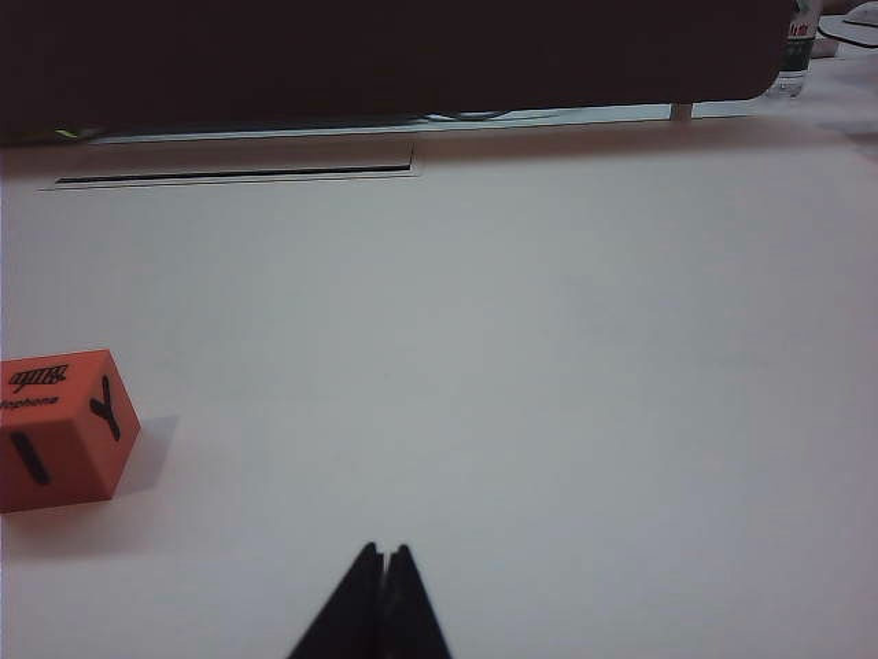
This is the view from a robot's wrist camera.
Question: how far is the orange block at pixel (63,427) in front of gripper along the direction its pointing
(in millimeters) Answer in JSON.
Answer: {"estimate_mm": 138}

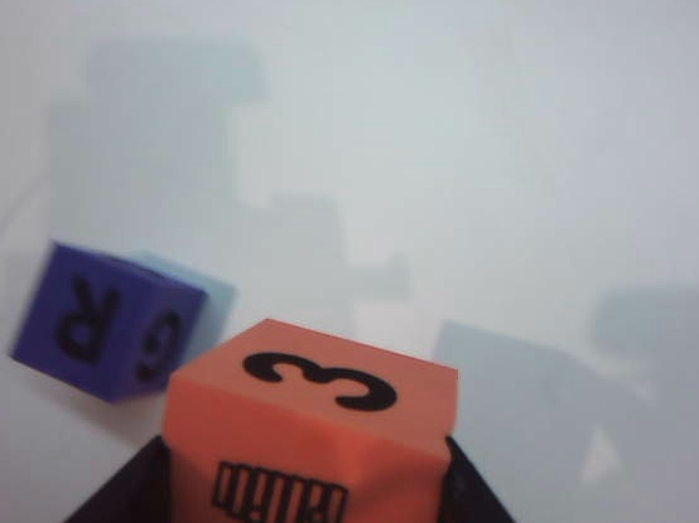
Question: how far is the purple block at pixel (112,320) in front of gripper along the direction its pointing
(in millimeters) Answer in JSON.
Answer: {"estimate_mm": 114}

